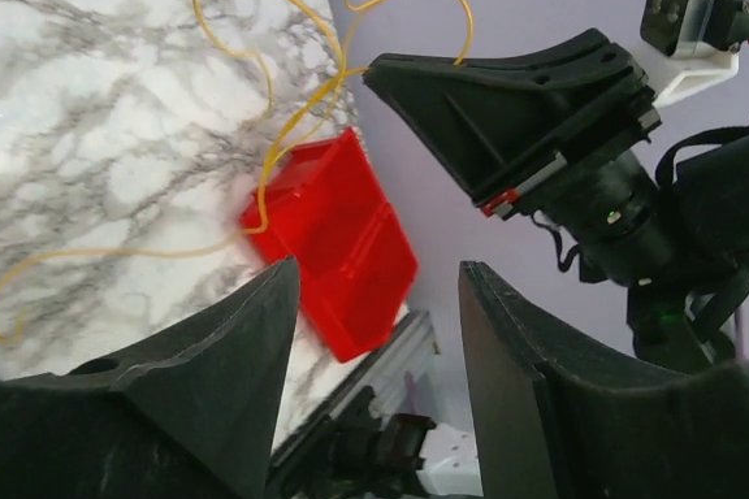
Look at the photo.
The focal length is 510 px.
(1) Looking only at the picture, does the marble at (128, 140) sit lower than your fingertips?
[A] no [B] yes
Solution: A
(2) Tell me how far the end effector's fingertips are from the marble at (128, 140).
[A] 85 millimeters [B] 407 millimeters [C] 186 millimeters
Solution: B
